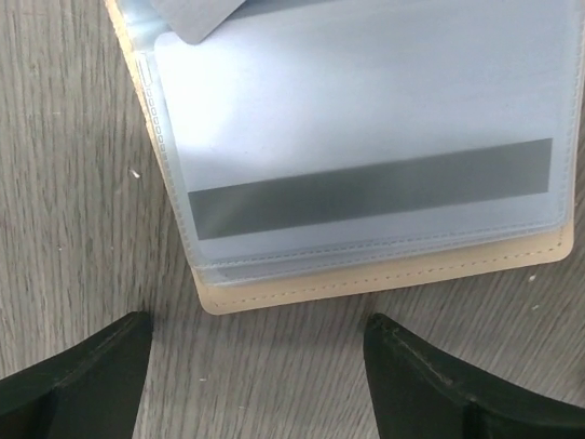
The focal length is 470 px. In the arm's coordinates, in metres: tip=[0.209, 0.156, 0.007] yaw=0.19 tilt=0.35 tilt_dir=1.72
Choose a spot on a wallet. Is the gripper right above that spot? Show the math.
Wallet: pixel (362, 124)
Going straight down, the gripper lands at: (253, 321)
Error right in the picture: about 0.025 m
Error up in the picture: about 0.065 m
Picture right, in the arm's axes = (cos(yaw), sin(yaw)) = (cos(0.19), sin(0.19)) = (0.982, 0.189)
Picture up, in the arm's axes = (-sin(yaw), cos(yaw)) = (-0.189, 0.982)
Move = error right * picture right + error up * picture up = 0.025 * (0.982, 0.189) + 0.065 * (-0.189, 0.982) = (0.012, 0.069) m
Target = tip + move = (0.209, 0.156) + (0.012, 0.069) = (0.221, 0.225) m
Length of the move = sqrt(0.012^2 + 0.069^2) = 0.070 m
Lined up (within 0.02 m)? 0.070 >= 0.02, so no
